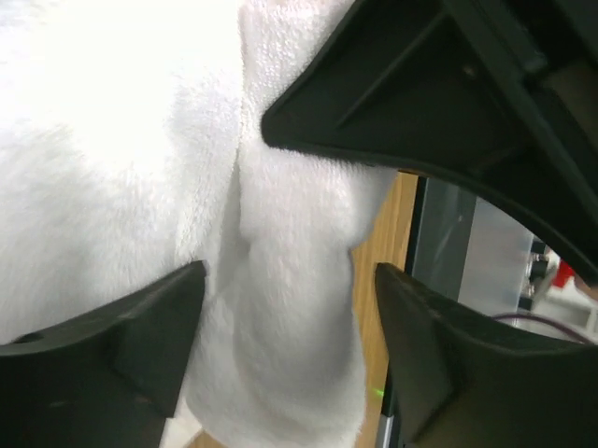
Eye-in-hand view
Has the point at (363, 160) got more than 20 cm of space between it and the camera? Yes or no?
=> no
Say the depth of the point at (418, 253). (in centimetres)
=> 32.0 cm
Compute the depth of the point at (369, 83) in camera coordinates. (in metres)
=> 0.111 m
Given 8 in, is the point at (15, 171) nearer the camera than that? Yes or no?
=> yes
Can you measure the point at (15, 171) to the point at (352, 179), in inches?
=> 4.0 in
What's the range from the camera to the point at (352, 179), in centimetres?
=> 12.8 cm
